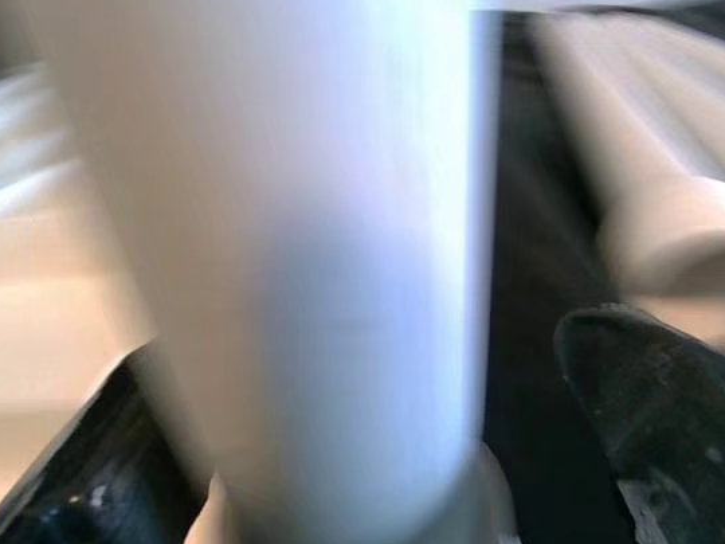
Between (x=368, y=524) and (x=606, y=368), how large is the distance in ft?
0.145

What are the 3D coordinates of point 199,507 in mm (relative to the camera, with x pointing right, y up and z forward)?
(-21, -31, 70)

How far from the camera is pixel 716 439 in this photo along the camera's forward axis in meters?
0.062

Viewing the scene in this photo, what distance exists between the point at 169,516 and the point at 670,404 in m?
0.066

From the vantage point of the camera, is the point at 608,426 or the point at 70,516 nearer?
the point at 70,516

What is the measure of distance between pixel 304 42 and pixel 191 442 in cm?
5.0

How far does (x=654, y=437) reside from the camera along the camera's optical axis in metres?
0.071

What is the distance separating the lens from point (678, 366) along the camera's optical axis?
0.226ft

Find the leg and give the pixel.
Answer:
[294, 238]

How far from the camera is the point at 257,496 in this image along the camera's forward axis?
0.219 ft

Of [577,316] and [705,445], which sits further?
[577,316]

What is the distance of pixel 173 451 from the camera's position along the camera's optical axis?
2.67 inches

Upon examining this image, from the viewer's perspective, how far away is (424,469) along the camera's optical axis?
68 mm

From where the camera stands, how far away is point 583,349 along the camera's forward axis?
8.8 centimetres

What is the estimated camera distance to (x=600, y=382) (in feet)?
0.274

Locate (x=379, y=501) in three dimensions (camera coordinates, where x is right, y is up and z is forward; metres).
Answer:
(0.002, -0.027, 0.063)
